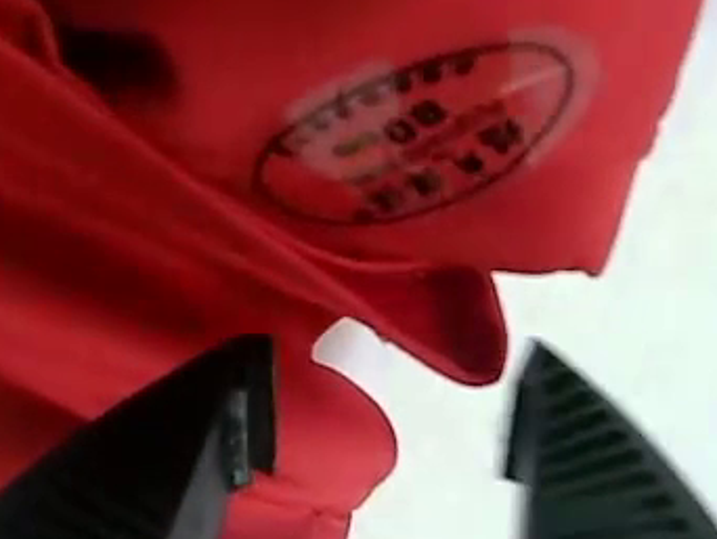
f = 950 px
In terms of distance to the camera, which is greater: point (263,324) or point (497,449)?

point (497,449)

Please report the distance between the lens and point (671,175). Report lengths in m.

0.154

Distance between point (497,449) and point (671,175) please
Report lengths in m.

0.060

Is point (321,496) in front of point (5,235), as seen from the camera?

Nope

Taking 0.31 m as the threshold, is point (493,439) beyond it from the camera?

Nope

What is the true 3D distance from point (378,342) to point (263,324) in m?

0.025

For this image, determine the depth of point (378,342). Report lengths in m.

0.167

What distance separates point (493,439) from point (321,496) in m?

0.036

